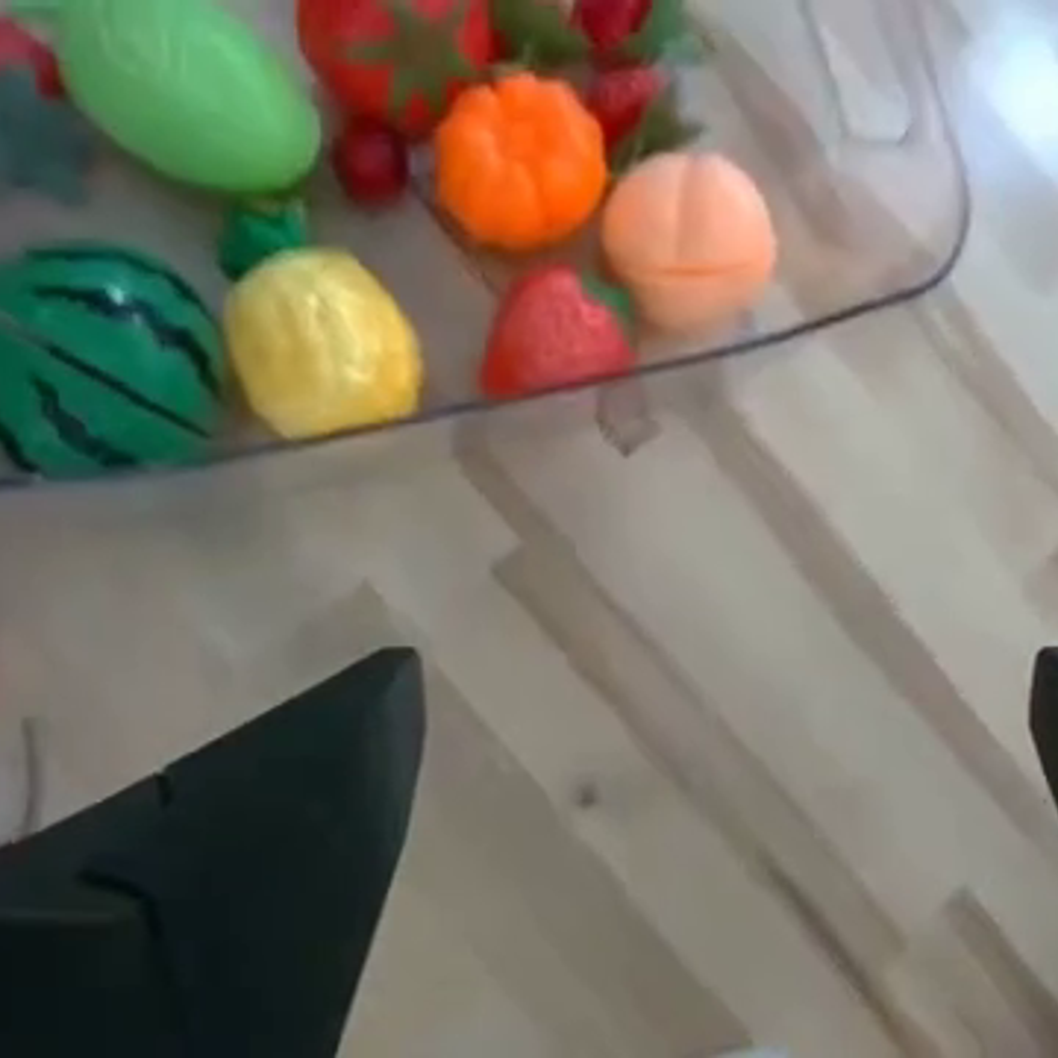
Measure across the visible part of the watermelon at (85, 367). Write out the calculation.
Real size ≈ 5.6 cm
Endpoints: (85, 245), (85, 474)
Apparent size = 474 - 245 = 229 px
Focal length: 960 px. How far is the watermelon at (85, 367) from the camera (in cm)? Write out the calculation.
Depth = focal length * real size / apparent size = 960 * 5.6 / 229 = 23.5 cm
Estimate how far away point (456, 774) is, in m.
0.282
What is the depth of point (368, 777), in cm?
8.8
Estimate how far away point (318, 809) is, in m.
0.078
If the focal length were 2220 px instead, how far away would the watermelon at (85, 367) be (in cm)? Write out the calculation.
Depth = focal length * real size / apparent size = 2220 * 5.6 / 229 = 54.3 cm
